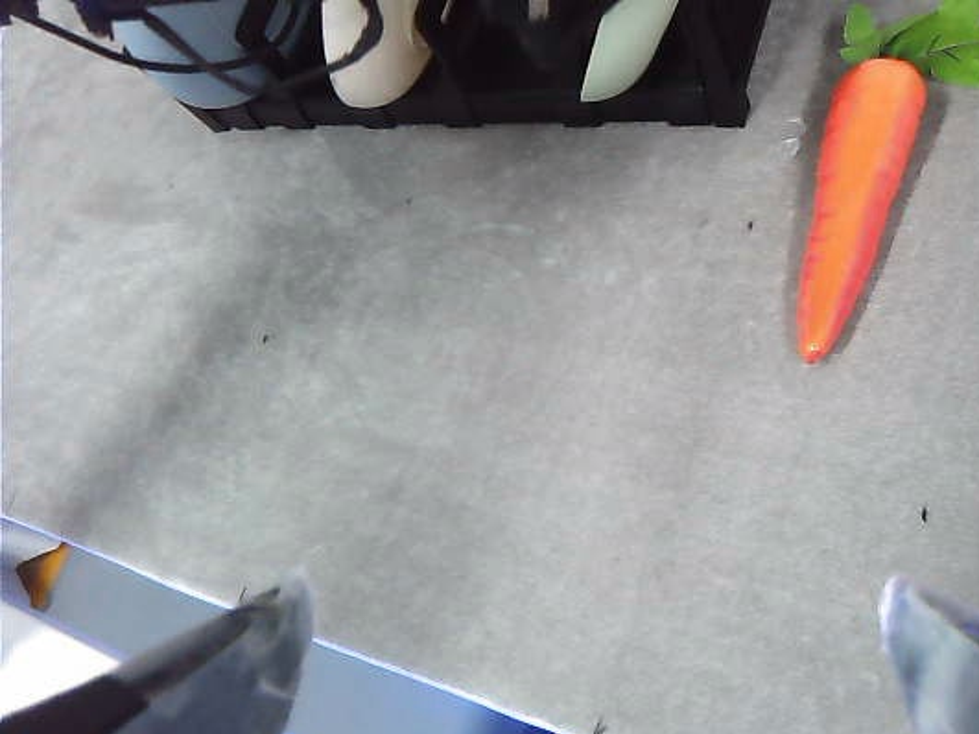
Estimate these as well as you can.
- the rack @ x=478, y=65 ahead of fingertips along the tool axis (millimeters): 420
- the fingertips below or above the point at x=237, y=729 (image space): above
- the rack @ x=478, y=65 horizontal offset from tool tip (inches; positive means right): -3
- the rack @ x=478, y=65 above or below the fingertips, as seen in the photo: above
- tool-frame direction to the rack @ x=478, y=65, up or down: up
